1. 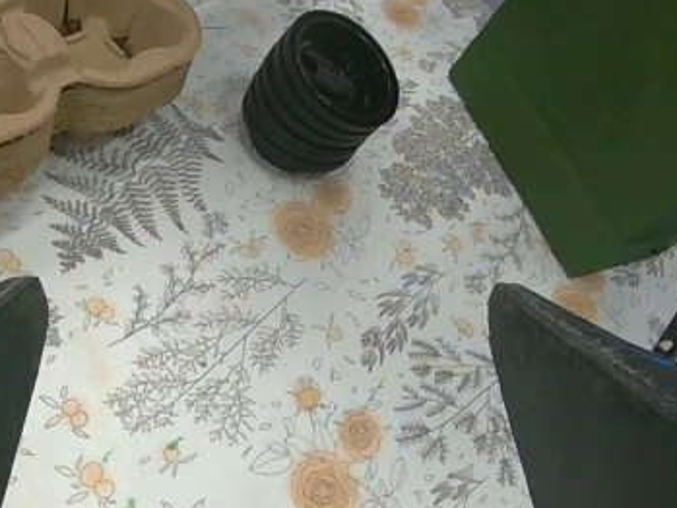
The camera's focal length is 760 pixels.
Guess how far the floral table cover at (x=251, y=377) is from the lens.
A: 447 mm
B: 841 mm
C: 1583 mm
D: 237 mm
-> A
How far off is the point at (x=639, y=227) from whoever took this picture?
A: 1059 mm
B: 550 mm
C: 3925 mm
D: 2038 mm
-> B
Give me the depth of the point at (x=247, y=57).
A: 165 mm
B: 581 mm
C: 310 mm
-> B
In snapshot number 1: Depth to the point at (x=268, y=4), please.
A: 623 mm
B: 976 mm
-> A
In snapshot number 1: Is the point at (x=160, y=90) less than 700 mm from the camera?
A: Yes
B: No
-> A
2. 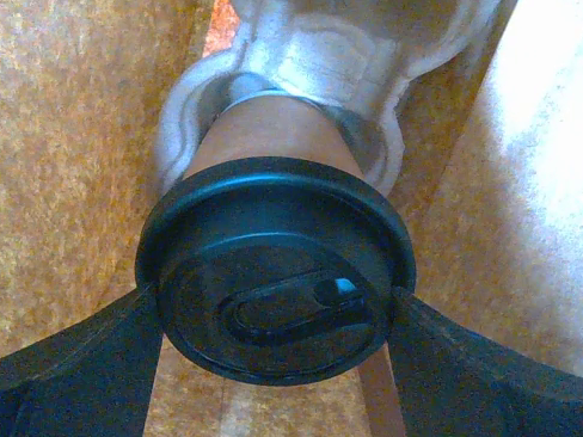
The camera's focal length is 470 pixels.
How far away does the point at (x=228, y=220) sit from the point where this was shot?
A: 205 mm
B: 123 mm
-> B
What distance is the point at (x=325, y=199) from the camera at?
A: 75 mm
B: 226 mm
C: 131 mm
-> C
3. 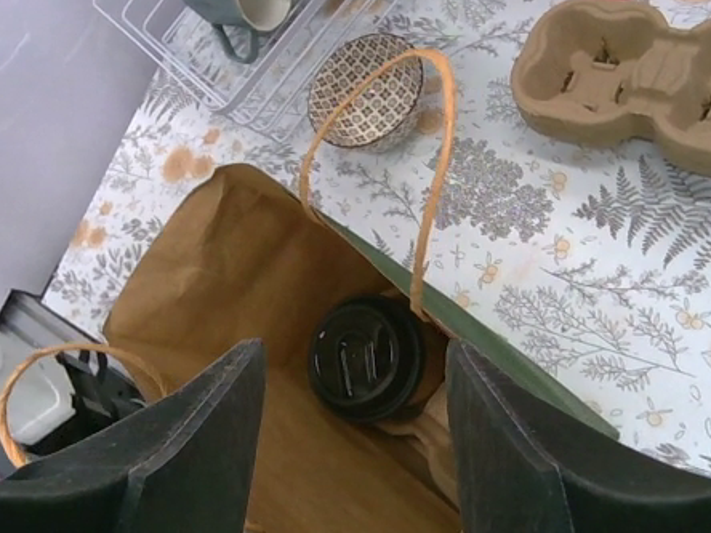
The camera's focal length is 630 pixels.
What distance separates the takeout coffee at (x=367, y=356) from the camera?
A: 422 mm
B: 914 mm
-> A
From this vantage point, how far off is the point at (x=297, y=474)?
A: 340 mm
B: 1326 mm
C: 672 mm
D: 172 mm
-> A
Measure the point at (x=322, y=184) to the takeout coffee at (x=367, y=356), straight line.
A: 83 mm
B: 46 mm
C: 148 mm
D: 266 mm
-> D
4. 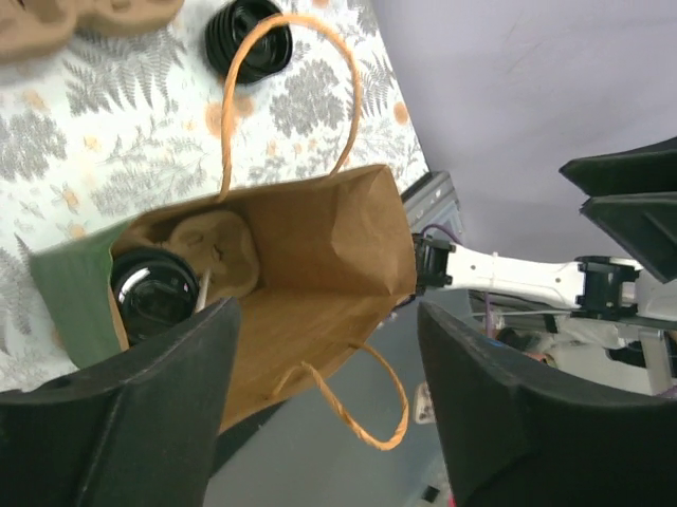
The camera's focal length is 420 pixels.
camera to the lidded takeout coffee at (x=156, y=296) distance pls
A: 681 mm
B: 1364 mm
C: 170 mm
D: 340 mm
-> D
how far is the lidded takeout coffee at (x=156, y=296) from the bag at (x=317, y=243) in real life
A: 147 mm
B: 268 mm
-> A
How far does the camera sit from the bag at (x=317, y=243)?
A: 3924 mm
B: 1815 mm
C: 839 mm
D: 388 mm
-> D
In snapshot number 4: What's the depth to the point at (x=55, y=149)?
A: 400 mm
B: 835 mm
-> A
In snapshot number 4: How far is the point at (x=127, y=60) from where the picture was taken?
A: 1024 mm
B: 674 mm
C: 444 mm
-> C
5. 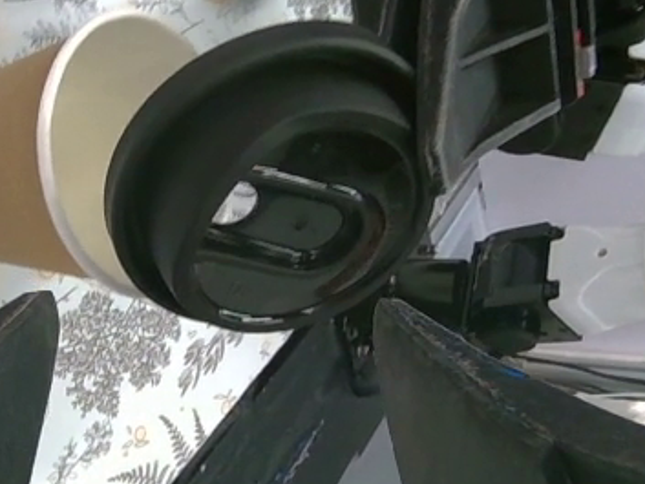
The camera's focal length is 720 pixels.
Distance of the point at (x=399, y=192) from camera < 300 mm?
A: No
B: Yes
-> B
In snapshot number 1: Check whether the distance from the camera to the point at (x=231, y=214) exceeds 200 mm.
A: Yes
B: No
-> A
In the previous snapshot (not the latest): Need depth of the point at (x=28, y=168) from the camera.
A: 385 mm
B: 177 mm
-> A
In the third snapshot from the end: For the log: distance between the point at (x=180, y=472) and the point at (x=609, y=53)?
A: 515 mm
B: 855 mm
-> A
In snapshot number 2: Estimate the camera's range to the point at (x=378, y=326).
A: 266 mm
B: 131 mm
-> B
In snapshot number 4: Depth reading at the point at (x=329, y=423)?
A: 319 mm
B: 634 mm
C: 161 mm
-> B
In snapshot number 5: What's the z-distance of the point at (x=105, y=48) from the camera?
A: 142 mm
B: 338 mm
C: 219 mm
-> C
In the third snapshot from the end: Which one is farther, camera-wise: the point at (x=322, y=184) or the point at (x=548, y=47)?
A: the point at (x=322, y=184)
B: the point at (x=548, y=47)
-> A
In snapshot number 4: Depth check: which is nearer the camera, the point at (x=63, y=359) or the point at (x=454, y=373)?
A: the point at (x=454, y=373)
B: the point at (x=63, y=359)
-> A
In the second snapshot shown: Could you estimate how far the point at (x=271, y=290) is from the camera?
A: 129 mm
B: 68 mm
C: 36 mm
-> A
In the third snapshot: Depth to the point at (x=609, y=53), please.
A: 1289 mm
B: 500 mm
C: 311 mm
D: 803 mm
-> B
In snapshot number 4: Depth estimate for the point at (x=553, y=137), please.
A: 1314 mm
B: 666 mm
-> B
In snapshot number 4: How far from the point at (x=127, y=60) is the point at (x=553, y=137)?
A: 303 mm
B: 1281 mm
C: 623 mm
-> C
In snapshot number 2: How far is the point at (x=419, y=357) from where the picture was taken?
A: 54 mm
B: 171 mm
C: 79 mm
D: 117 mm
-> D
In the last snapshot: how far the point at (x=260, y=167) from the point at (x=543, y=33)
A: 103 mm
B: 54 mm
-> A
